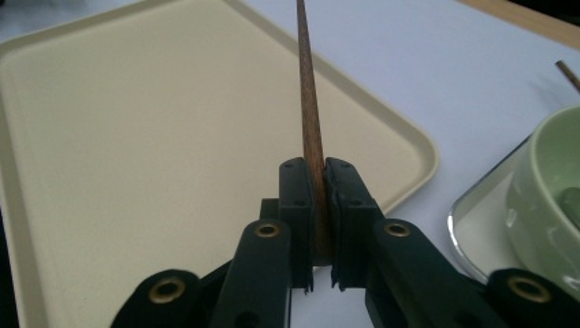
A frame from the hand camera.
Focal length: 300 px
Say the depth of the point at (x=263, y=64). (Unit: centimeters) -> Roughly 29.4 cm.
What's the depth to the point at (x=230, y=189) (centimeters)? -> Roughly 20.9 cm.
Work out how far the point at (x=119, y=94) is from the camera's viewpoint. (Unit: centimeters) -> Roughly 27.4 cm.
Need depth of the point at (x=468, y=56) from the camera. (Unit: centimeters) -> Roughly 30.0 cm.
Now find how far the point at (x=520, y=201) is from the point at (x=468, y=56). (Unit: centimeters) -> Roughly 21.3 cm.
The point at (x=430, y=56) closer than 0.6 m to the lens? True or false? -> True.
